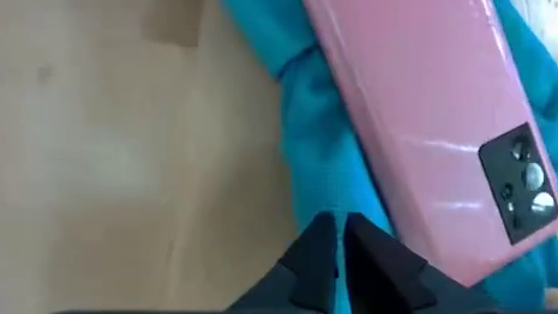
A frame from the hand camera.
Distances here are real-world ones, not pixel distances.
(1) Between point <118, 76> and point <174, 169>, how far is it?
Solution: Roughly 3.8 centimetres.
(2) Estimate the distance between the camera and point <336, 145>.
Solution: Roughly 12.2 centimetres.
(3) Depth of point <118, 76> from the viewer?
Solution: Roughly 14.2 centimetres.
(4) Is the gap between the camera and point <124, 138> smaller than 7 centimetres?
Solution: No.
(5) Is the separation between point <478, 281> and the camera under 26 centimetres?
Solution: Yes.
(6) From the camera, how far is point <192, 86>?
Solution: Roughly 14.6 centimetres.
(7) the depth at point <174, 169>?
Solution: Roughly 14.3 centimetres.
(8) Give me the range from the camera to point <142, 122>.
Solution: Roughly 14.2 centimetres.
